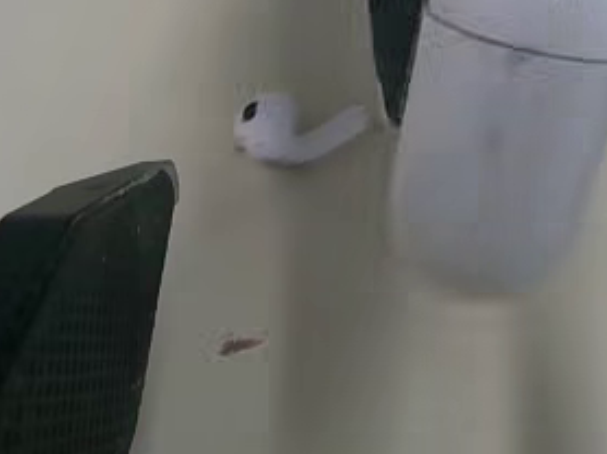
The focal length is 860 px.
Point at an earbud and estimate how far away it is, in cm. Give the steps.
Pixel: (265, 129)
Edge pixels: (236, 123), (350, 139)
Size in the image = √((350 − 236)² + (139 − 123)²) = 115 px
Physical size ≈ 2.7 cm
Distance from the camera = focal length × physical size / size in the image = 860 × 2.7 / 115 = 20.2 cm
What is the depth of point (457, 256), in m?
0.084
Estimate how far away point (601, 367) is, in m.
0.174
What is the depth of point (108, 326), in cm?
7.8
